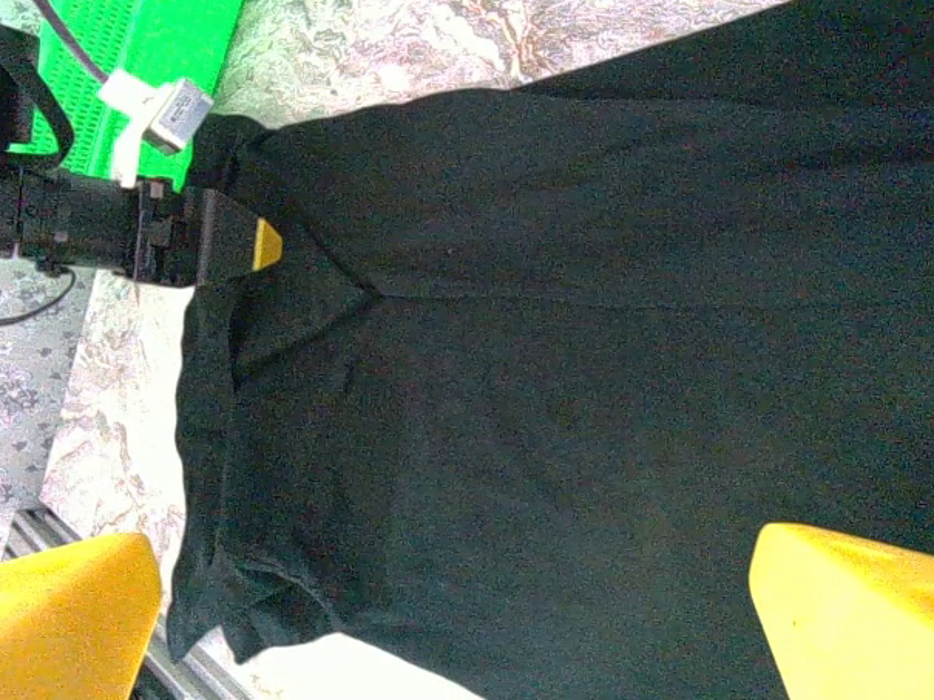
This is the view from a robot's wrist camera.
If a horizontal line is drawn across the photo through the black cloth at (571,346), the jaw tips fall below it.
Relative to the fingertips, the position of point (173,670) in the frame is lower.
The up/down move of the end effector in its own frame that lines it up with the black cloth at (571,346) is 2.7 inches down.
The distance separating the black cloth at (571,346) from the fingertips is 8.9 inches.
